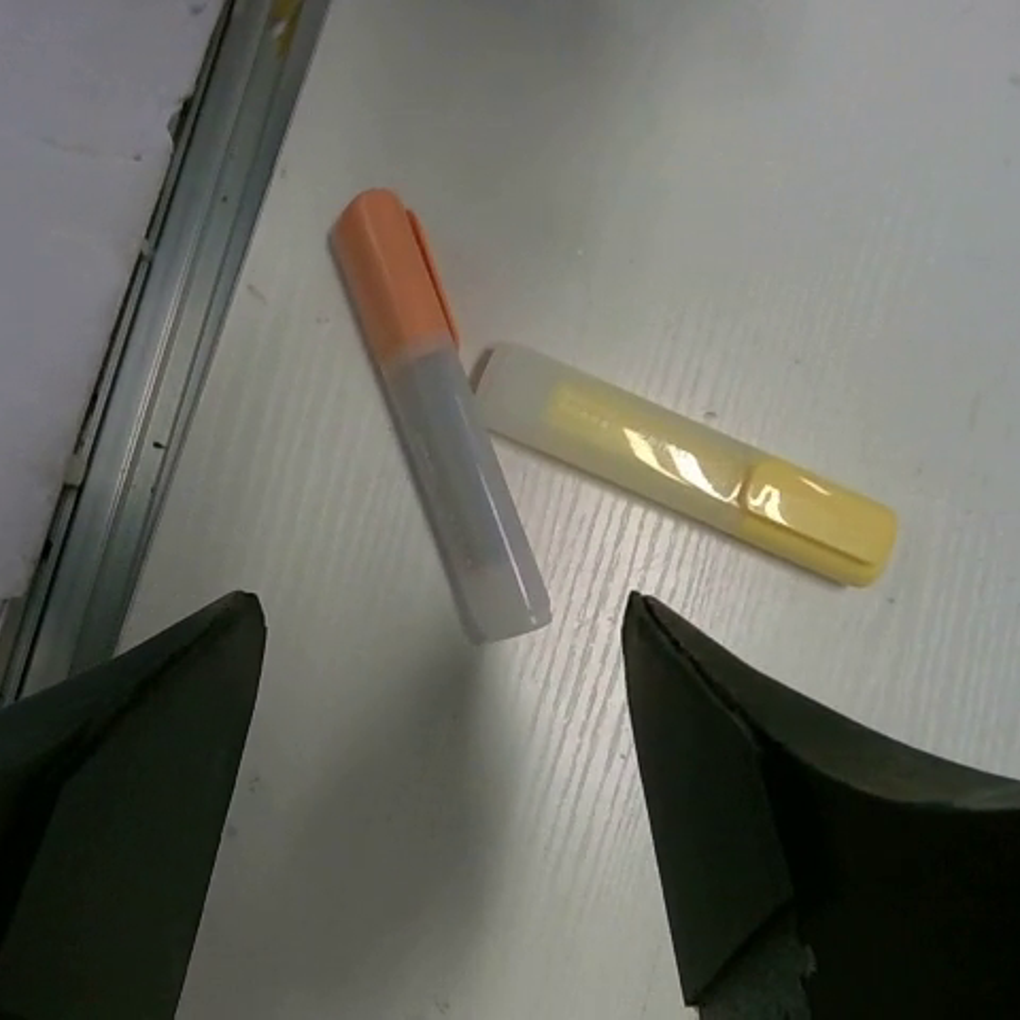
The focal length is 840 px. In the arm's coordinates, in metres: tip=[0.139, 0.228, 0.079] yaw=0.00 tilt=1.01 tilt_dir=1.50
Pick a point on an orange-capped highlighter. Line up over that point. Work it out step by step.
Orange-capped highlighter: at (383, 260)
Where the gripper would land: (423, 617)
Offset right in the picture ≈ -0.012 m
Offset up in the picture ≈ 0.088 m
Picture right, in the arm's axes = (cos(yaw), sin(yaw)) = (cos(0.00), sin(0.00)) = (1.000, 0.000)
Picture up, in the arm's axes = (-sin(yaw), cos(yaw)) = (0.000, 1.000)
Move = offset right × picture right + offset up × picture up = -0.012 × (1.000, 0.000) + 0.088 × (0.000, 1.000) = (-0.012, 0.088) m
Target = tip + move = (0.139, 0.228) + (-0.012, 0.088) = (0.127, 0.316) m
Length of the move = √((-0.012)² + 0.088²) = 0.089 m
Lined up already (within 0.02 m)? 0.089 ≥ 0.02, so no
